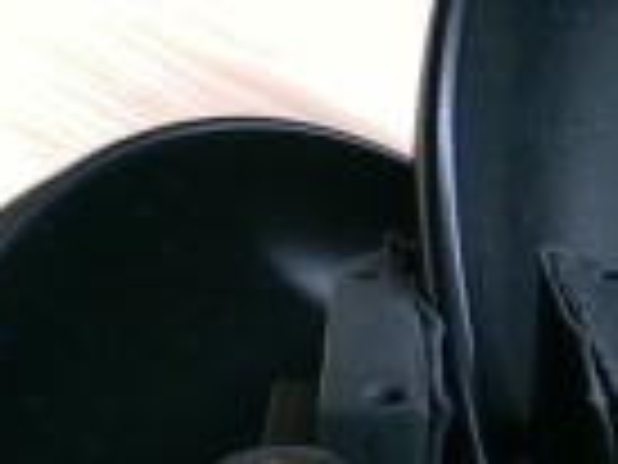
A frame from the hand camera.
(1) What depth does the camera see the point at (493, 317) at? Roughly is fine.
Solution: Approximately 11 centimetres.
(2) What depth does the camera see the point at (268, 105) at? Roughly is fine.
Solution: Approximately 28 centimetres.
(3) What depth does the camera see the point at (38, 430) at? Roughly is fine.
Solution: Approximately 16 centimetres.
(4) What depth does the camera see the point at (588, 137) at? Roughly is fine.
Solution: Approximately 18 centimetres.
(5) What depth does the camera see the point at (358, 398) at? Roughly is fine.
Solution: Approximately 8 centimetres.
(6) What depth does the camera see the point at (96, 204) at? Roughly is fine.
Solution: Approximately 17 centimetres.
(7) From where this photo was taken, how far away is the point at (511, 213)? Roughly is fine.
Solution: Approximately 15 centimetres.
